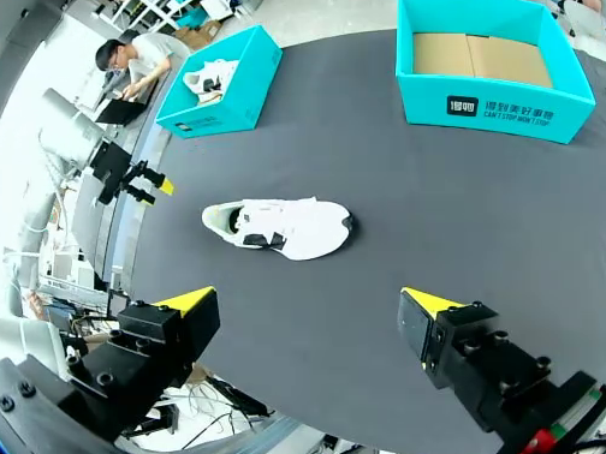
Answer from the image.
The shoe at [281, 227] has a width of 4.0 in.
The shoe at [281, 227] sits 18.2 in from the camera.
